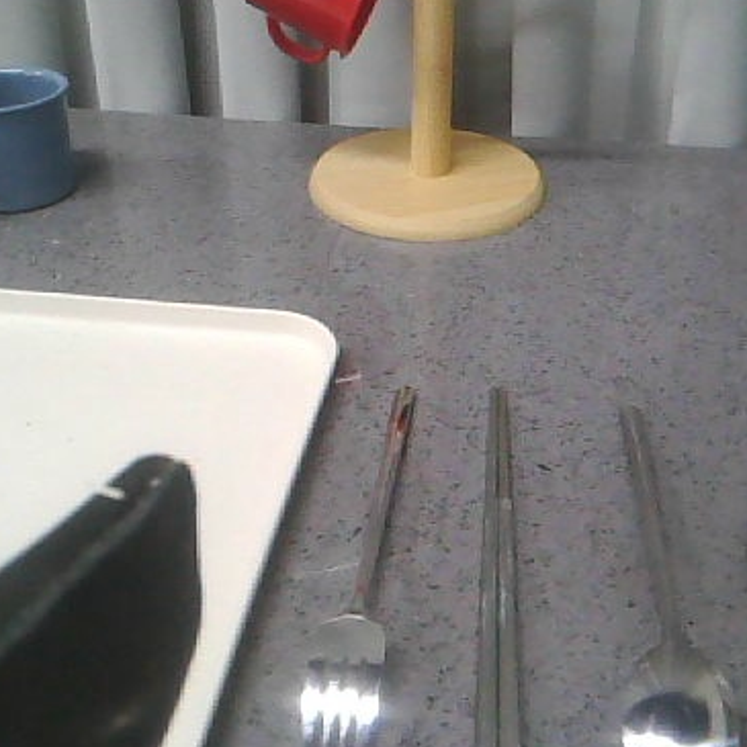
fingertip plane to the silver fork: 15.8 cm
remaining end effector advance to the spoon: 14.5 cm
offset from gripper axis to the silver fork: 4.0 cm left, then 16.4 cm down
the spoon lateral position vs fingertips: 6.3 cm right
